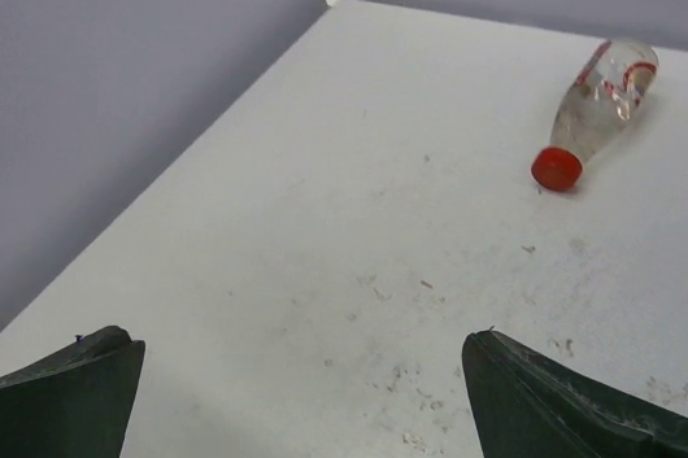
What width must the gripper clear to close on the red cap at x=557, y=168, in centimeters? 3.9 cm
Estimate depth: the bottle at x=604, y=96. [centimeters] 49.4 cm
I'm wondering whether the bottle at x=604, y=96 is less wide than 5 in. yep
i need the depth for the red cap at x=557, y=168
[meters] 0.486 m
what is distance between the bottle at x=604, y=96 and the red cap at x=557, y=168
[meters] 0.080 m
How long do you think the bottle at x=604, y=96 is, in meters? 0.159 m
